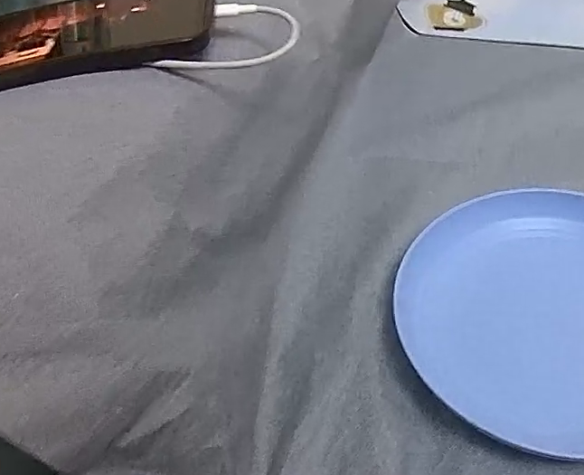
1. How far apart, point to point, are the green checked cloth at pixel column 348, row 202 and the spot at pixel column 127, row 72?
I don't see the green checked cloth anywhere in the frame.
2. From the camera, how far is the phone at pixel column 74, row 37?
35.0 centimeters
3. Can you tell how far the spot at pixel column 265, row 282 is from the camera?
40.5 centimeters
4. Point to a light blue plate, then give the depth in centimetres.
column 508, row 322, 37.0 centimeters
